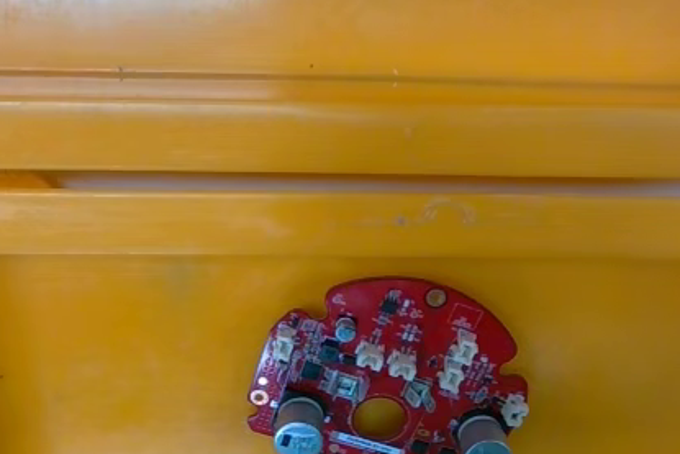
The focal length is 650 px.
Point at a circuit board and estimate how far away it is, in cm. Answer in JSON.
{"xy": [435, 354], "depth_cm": 21.1}
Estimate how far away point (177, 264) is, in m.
0.210
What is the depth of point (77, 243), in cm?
14.4
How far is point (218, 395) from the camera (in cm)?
22.7
